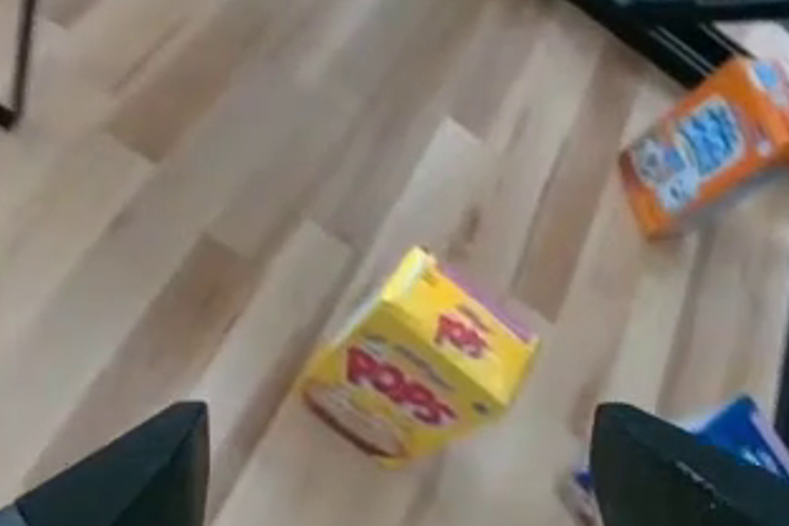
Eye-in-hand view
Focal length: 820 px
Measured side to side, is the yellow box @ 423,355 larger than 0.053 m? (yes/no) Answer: Yes
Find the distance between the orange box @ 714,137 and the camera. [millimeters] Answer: 557 mm
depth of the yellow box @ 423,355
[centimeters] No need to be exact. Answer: 36 cm
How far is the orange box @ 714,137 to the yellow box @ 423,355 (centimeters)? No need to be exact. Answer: 32 cm
